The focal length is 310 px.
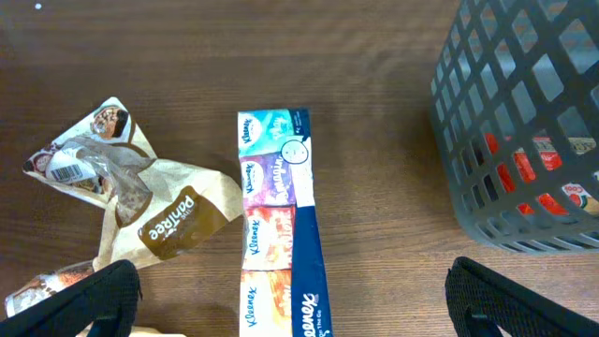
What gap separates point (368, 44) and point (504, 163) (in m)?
0.282

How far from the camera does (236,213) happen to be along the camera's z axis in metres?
0.308

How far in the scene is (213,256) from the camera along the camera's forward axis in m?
0.315

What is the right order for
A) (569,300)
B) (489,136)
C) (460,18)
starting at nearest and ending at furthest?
(489,136) → (460,18) → (569,300)

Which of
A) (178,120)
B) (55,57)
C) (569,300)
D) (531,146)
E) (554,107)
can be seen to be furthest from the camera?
(55,57)

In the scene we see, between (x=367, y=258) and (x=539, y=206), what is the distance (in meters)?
0.163

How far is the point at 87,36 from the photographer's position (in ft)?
1.466

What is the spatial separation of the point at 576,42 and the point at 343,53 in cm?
30.7

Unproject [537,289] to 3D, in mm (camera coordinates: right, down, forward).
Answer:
(235, 119, 297)

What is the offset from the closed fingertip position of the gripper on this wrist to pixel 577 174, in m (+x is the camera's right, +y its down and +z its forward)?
(0.142, -0.031, 0.058)

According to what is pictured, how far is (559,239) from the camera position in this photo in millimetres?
196

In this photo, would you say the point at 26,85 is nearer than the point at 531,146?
No

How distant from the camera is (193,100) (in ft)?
1.299

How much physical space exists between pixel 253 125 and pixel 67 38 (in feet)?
1.180

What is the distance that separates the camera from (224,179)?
32.3cm

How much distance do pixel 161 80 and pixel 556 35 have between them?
41.2 cm

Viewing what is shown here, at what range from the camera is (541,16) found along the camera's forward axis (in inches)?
6.31

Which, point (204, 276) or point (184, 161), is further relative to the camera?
point (184, 161)

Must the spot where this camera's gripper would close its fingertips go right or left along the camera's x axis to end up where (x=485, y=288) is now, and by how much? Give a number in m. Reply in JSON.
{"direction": "right", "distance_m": 0.049}

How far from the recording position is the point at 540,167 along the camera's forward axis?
6.94 inches

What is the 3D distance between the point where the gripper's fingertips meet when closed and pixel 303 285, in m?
0.162

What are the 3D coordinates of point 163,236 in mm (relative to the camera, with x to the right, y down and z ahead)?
(-129, 63, 285)

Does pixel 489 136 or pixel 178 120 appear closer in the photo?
pixel 489 136

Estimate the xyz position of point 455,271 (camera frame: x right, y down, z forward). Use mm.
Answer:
(48, 31, 92)

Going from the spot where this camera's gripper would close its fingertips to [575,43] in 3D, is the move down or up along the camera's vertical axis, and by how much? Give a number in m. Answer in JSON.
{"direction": "up", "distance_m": 0.093}

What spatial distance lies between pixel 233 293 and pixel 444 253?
0.716 feet

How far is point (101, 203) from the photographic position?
12.24 inches
